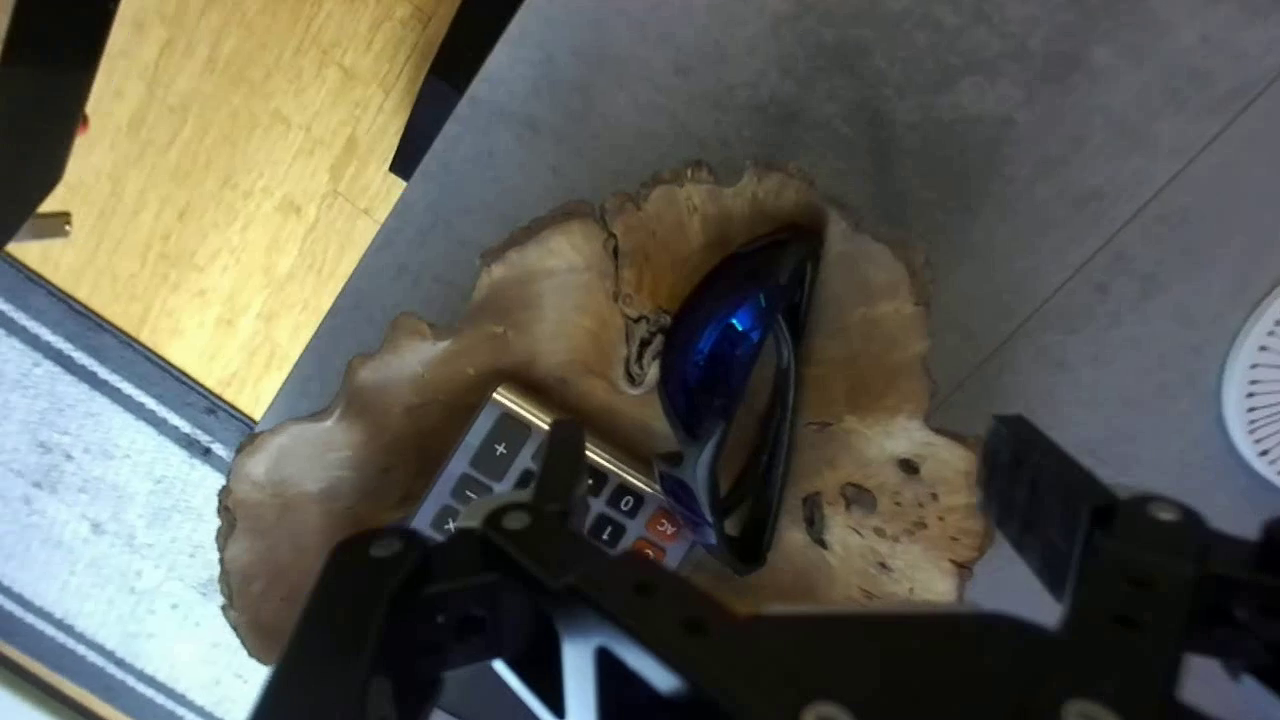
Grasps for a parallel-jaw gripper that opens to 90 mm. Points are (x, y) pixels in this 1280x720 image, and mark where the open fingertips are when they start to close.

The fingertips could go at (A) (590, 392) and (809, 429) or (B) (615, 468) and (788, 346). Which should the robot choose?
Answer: A

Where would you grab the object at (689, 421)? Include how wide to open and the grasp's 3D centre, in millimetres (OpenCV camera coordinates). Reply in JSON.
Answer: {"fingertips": [[626, 413], [763, 488]], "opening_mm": 55, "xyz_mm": [18, 31, 256]}

